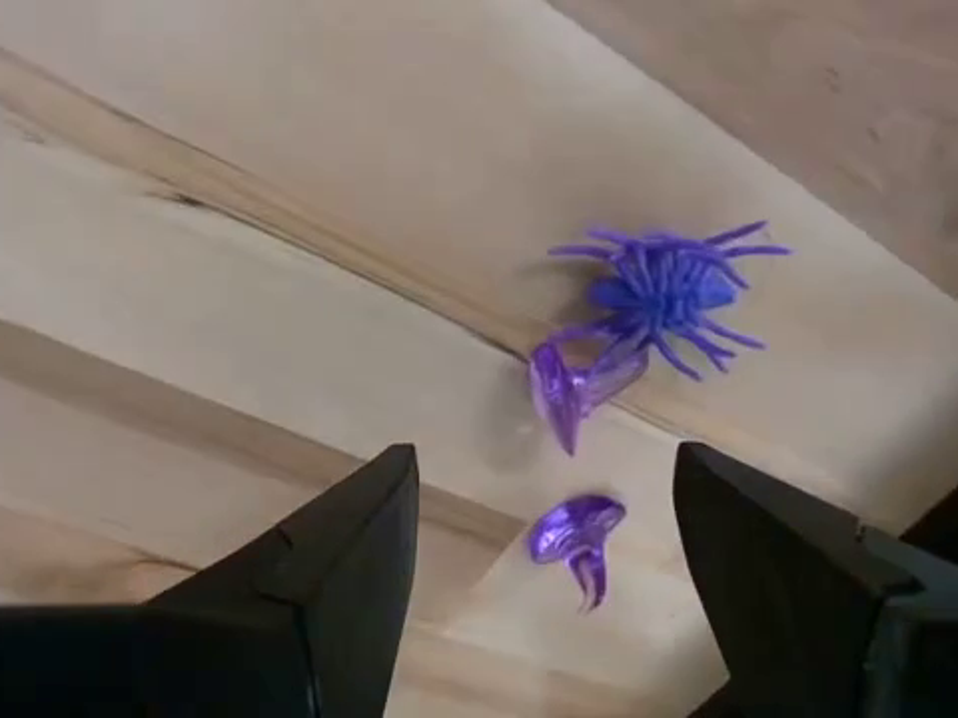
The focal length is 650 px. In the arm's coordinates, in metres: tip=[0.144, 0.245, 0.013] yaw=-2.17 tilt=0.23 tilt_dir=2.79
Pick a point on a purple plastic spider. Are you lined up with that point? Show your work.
Purple plastic spider: at (663, 290)
Going straight down, the gripper lands at: (544, 397)
Gap right in the picture ≈ 0.019 m
Gap up in the picture ≈ 0.023 m
Picture right, in the arm's axes = (cos(yaw), sin(yaw)) = (cos(-2.17), sin(-2.17)) = (-0.564, -0.826)
Picture up, in the arm's axes = (-sin(yaw), cos(yaw)) = (0.826, -0.564)
Move = gap right × picture right + gap up × picture up = 0.019 × (-0.564, -0.826) + 0.023 × (0.826, -0.564) = (0.008, -0.029) m
Goal = tip + move = (0.144, 0.245) + (0.008, -0.029) = (0.152, 0.216) m
Length of the move = √(0.008² + (-0.029)²) = 0.030 m
Lined up (within 0.02 m)? 0.030 ≥ 0.02, so no
